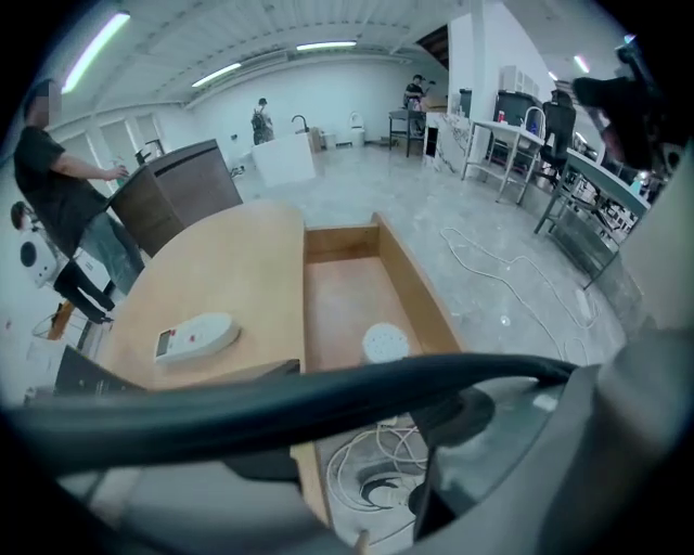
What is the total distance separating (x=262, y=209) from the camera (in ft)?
1.118

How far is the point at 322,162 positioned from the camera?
2603mm

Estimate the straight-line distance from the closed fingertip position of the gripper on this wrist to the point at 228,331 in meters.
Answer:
0.126

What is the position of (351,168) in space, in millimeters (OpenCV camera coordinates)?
(30, -1617, 2096)

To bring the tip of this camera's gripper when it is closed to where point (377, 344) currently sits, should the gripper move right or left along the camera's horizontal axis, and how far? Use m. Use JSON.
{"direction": "right", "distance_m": 0.024}

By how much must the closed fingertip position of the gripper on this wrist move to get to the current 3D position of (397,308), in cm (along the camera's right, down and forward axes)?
(8.2, 0.0, 19.2)

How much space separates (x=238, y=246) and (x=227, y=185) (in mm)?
1295

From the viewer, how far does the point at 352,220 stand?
112.5 cm

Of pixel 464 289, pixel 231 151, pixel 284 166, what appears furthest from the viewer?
pixel 231 151

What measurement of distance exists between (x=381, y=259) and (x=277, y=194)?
1842 millimetres

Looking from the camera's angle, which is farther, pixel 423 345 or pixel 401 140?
pixel 401 140

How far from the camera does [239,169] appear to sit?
11.895 feet

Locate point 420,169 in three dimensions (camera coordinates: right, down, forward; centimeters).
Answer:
(99.7, -157.3, 195.9)

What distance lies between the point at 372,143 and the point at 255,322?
5.464 meters

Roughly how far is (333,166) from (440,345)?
2842mm

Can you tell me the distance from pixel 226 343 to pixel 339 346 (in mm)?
164

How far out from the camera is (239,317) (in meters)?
0.163

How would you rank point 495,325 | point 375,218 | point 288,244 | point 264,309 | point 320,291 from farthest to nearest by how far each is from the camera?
1. point 495,325
2. point 375,218
3. point 320,291
4. point 288,244
5. point 264,309

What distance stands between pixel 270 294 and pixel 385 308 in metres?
0.204

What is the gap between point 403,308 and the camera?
299 millimetres

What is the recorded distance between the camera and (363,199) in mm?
1343

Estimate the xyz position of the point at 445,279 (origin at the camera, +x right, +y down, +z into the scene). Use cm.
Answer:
(46.4, -0.6, 73.3)

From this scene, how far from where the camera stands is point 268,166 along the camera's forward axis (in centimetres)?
170.2

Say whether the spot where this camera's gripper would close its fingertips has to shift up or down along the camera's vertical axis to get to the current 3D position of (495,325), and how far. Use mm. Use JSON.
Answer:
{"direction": "down", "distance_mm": 141}

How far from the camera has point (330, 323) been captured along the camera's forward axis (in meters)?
0.275

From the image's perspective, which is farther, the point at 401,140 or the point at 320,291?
the point at 401,140

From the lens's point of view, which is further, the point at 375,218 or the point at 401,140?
the point at 401,140
